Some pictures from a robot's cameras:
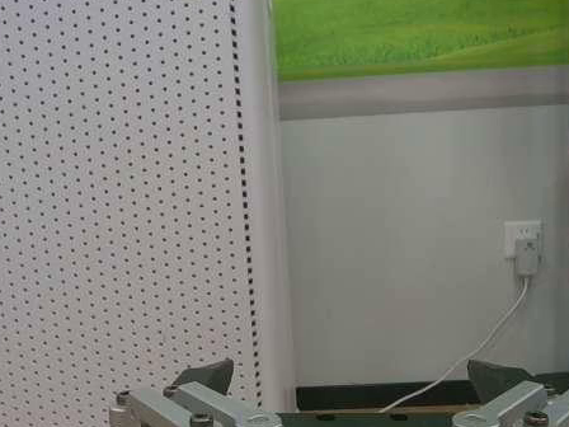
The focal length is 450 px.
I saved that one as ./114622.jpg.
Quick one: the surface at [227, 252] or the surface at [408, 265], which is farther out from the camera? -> the surface at [408, 265]
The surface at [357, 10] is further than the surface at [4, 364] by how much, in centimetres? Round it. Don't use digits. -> thirty-six centimetres
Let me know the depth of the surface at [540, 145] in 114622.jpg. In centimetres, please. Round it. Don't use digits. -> eighty-six centimetres
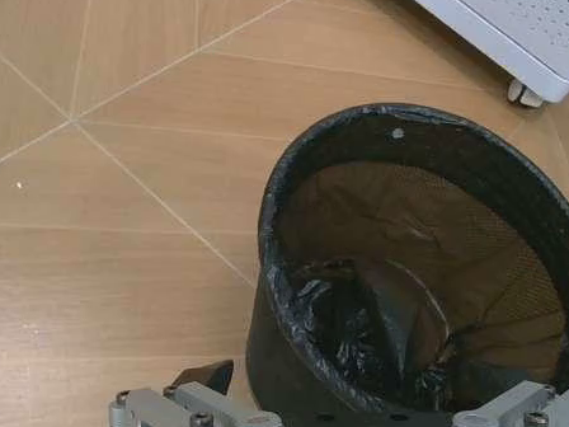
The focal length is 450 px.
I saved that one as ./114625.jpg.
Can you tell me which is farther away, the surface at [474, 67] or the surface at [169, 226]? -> the surface at [474, 67]
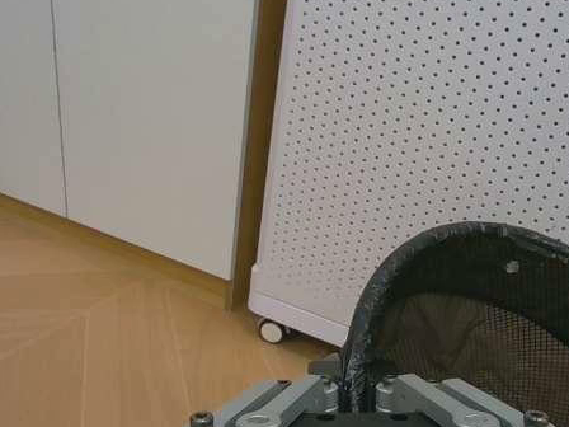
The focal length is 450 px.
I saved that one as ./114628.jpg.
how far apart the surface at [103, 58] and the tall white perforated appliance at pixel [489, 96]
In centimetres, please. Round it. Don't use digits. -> fifty-eight centimetres
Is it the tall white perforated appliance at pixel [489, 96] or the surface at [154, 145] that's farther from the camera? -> the surface at [154, 145]
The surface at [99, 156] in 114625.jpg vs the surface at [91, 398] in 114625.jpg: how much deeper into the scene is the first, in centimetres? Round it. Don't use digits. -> twelve centimetres
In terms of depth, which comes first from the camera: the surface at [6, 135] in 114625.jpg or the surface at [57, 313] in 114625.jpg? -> the surface at [57, 313] in 114625.jpg
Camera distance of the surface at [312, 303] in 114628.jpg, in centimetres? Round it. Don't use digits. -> sixty-seven centimetres
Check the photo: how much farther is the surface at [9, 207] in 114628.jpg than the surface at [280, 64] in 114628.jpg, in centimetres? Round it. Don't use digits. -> thirty-three centimetres
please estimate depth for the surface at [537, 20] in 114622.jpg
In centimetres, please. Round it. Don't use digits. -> eighty-five centimetres
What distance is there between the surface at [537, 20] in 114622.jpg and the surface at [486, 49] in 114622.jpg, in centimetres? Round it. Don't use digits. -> eleven centimetres
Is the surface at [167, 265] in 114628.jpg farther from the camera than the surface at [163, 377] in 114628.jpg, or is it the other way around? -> the surface at [167, 265] in 114628.jpg
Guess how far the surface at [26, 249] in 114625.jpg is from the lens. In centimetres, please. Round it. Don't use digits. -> forty-four centimetres
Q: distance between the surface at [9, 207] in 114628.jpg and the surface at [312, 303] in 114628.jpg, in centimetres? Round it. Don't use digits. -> sixty-five centimetres
